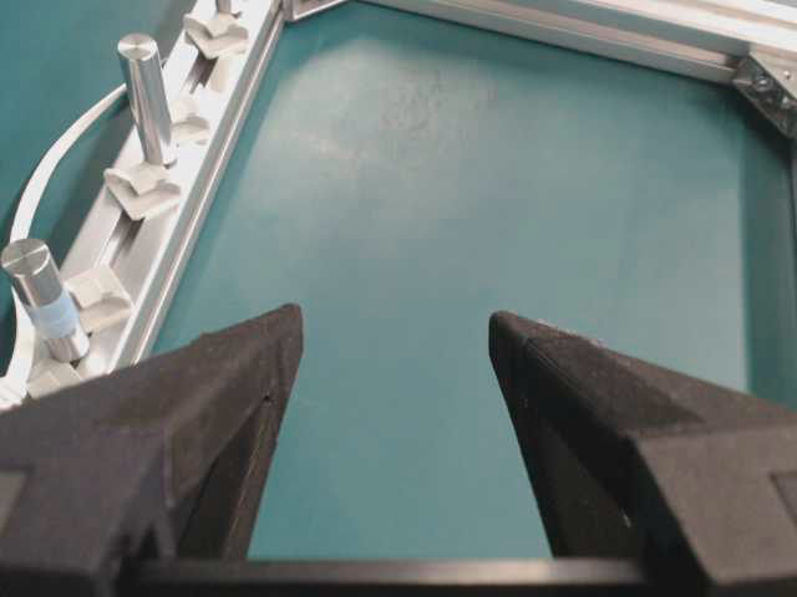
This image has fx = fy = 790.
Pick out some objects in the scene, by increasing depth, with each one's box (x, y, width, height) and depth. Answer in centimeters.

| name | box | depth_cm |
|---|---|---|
| silver metal cylinder | [0, 239, 90, 123] | 20.0 |
| silver metal cylinder | [118, 34, 58, 131] | 23.8 |
| aluminum profile rail | [62, 0, 221, 378] | 26.3 |
| white plastic holder | [183, 12, 66, 48] | 30.9 |

